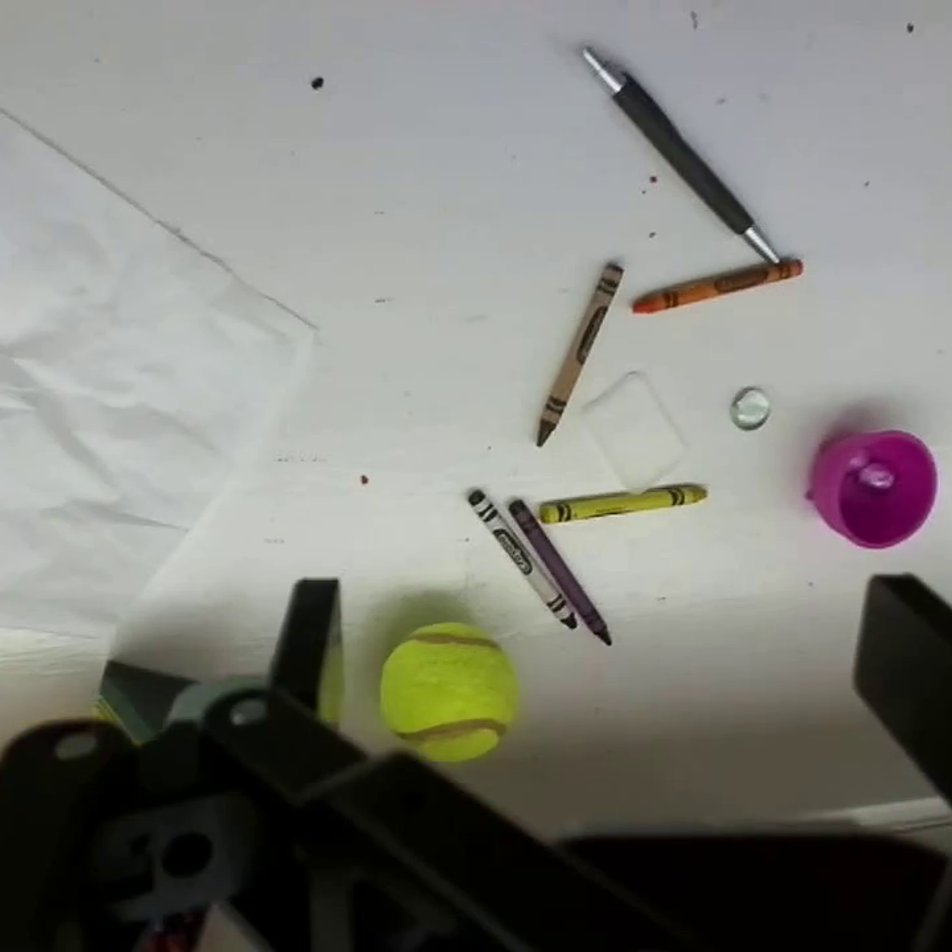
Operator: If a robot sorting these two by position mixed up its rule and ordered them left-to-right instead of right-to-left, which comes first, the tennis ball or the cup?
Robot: the tennis ball
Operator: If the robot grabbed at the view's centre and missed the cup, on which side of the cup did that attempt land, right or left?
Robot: left
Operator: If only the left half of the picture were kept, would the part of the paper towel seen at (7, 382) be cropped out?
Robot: no
